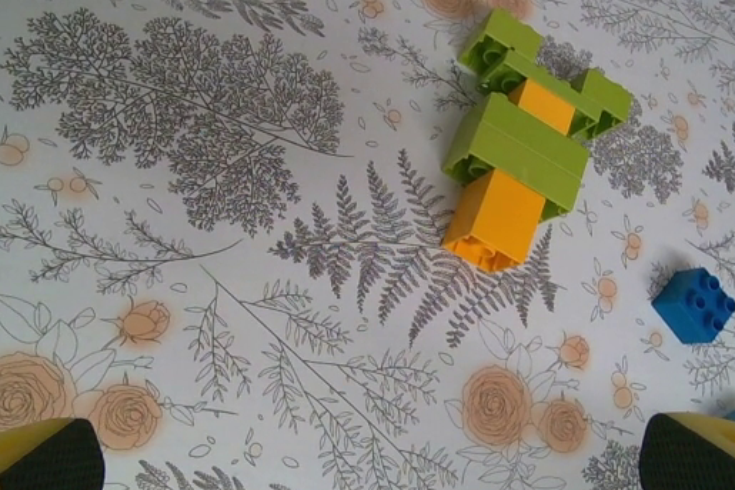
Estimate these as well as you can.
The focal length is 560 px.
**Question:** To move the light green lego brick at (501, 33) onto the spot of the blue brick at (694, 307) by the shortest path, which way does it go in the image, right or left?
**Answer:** right

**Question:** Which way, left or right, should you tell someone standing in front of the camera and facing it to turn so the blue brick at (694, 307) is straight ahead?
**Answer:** left

